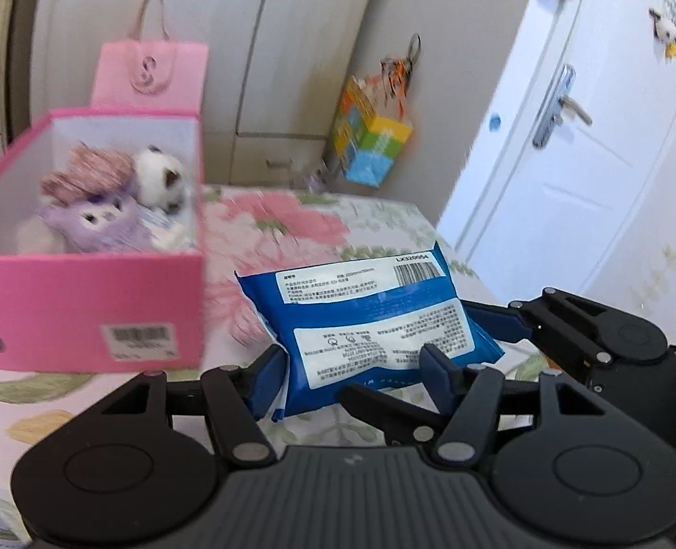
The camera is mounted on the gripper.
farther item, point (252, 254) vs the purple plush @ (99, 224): point (252, 254)
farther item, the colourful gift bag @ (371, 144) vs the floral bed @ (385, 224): the colourful gift bag
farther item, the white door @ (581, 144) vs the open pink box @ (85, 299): the white door
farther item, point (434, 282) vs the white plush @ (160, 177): the white plush @ (160, 177)
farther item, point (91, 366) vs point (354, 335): point (91, 366)
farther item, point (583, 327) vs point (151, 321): point (151, 321)
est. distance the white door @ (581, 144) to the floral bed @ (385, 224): 67.8 centimeters
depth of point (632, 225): 103.5 centimeters
